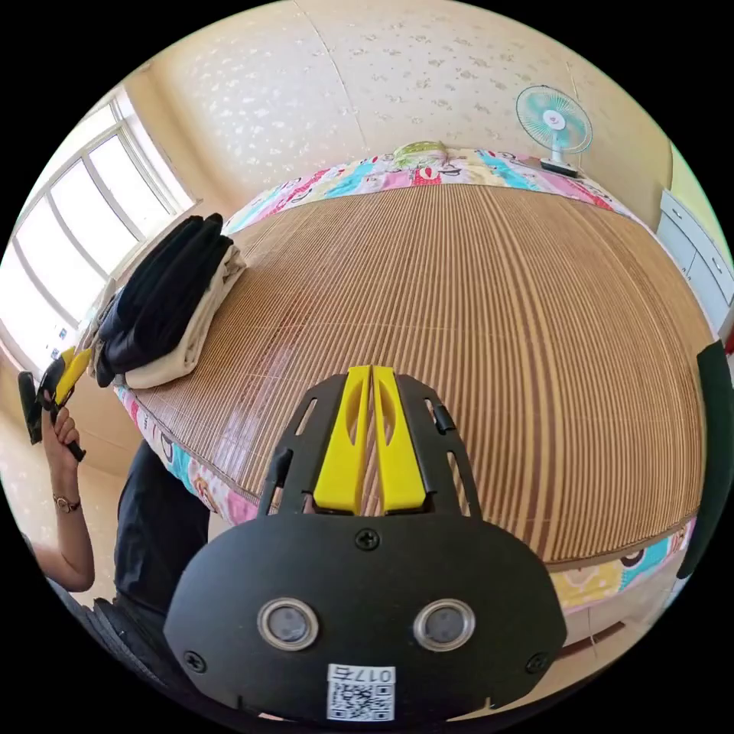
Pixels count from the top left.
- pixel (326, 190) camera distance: 823 mm
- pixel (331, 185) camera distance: 852 mm
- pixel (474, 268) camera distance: 367 mm
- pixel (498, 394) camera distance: 260 mm
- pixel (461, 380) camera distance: 284 mm
